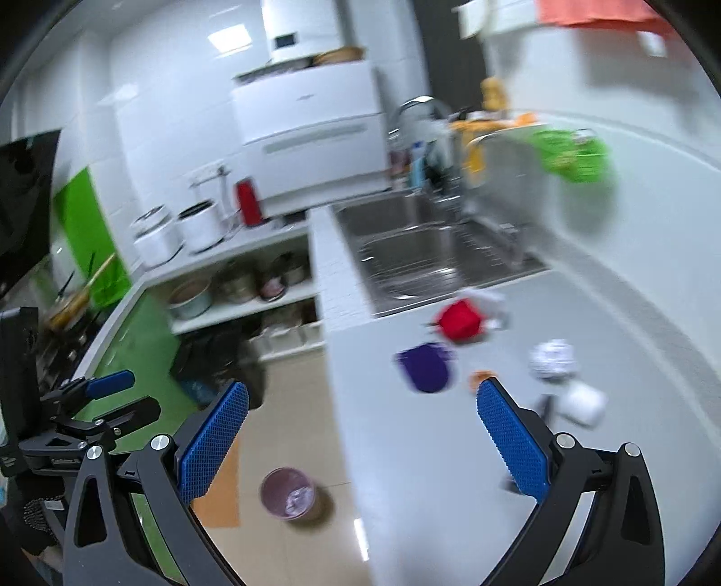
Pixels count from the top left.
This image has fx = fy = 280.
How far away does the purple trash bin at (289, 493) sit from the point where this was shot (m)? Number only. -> 0.895
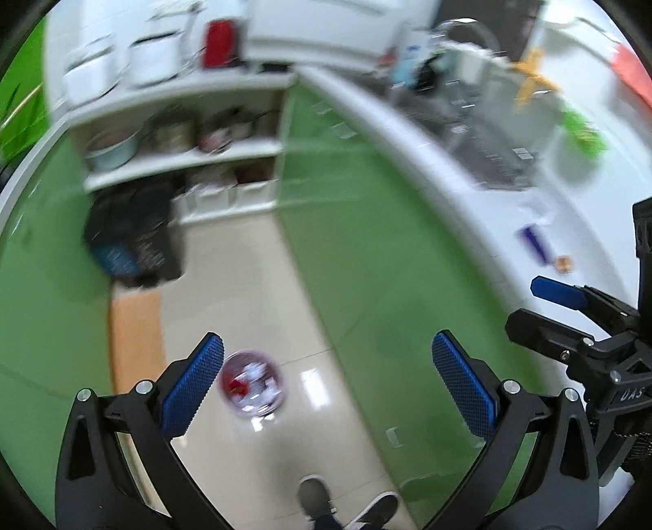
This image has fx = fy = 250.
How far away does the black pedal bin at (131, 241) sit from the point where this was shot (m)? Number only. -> 0.709
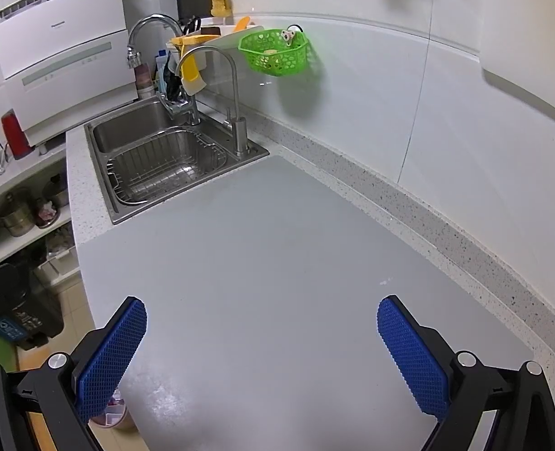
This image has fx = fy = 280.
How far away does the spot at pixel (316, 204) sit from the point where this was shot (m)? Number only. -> 0.535
